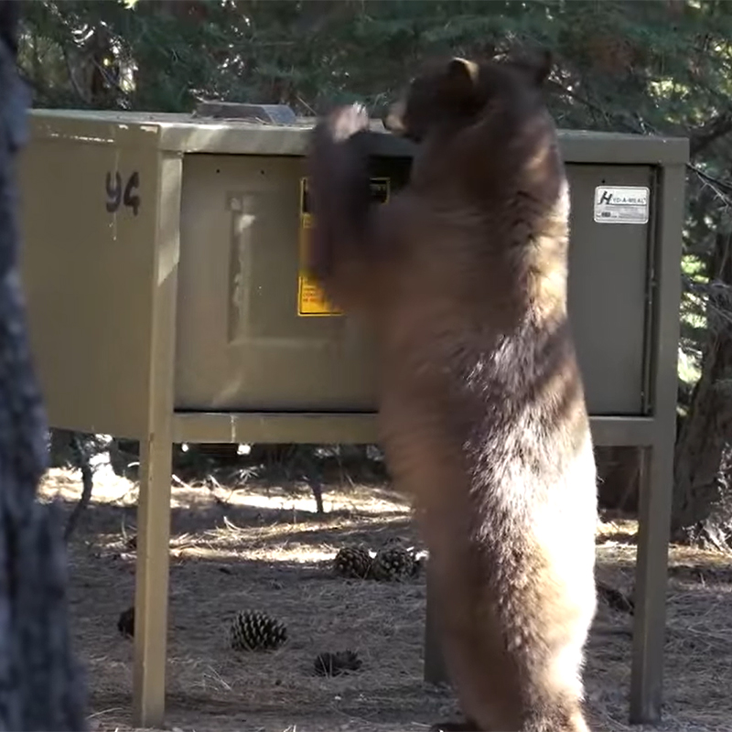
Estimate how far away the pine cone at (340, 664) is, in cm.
1327.2
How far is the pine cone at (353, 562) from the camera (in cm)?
1652.5
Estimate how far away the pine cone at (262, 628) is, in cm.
1385.0
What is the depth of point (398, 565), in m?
16.602
